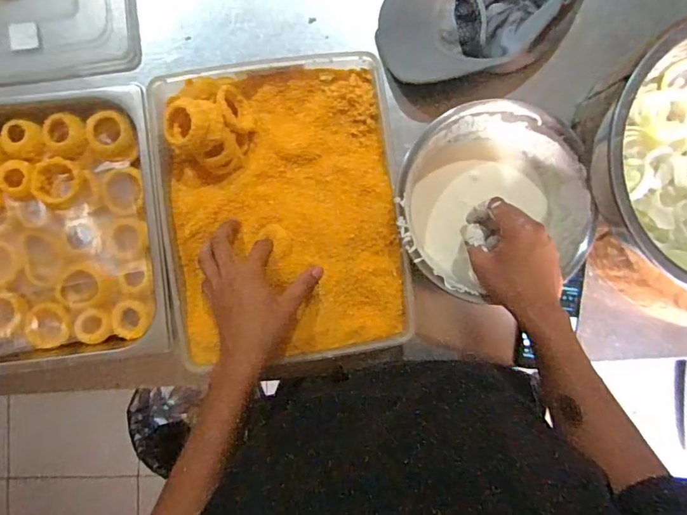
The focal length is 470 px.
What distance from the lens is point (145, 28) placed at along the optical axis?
612mm

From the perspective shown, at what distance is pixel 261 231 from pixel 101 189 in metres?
0.204

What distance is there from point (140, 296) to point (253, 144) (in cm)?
23.5

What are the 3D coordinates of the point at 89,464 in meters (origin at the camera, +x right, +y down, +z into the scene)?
(-0.860, 0.701, 1.583)

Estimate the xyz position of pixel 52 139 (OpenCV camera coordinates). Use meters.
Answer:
(-0.349, -0.142, 0.562)

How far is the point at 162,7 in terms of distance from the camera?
613 millimetres

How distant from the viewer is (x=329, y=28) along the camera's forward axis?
0.624 meters

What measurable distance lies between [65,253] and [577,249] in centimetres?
62.1

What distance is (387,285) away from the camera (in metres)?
0.575

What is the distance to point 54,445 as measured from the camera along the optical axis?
1.528 m

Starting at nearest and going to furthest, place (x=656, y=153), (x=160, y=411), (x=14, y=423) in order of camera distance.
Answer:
1. (x=656, y=153)
2. (x=160, y=411)
3. (x=14, y=423)

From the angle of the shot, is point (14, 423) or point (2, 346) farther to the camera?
point (14, 423)

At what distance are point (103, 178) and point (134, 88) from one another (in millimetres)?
116

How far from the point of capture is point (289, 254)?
0.560m

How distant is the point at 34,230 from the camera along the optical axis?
57.4cm

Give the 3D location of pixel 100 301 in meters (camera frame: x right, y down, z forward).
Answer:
(-0.298, 0.054, 0.573)

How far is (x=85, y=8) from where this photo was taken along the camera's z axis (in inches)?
23.75

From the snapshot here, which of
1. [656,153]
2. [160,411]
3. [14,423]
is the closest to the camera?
[656,153]

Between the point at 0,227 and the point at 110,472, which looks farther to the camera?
the point at 110,472

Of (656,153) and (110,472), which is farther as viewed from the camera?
(110,472)

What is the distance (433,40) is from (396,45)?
4.7 cm

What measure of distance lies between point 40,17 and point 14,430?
4.515ft

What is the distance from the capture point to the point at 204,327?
57.1 cm
